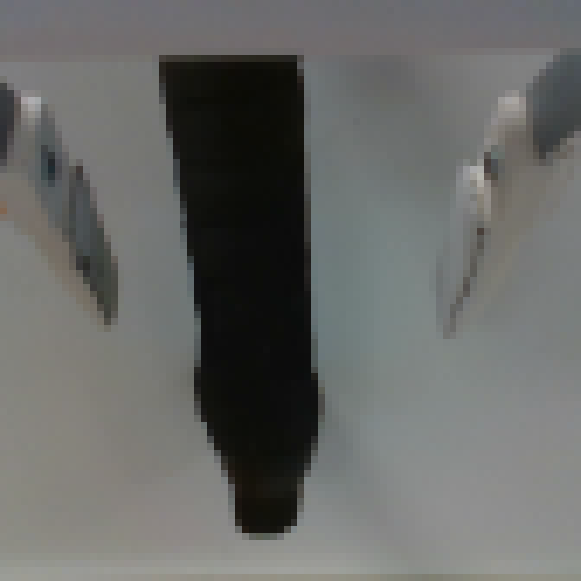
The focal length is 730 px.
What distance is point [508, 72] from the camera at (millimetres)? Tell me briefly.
About 249mm from the camera.
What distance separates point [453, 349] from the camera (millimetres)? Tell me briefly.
About 271mm.
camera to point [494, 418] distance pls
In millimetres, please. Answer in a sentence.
I'd say 281mm.
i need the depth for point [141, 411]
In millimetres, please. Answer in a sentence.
It's about 281mm away.
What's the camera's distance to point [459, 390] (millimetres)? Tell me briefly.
About 276mm from the camera.
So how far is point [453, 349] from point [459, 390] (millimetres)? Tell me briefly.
Roughly 17mm in a straight line.
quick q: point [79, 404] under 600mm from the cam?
Yes
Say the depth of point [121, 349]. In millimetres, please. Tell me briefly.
Roughly 271mm from the viewpoint.
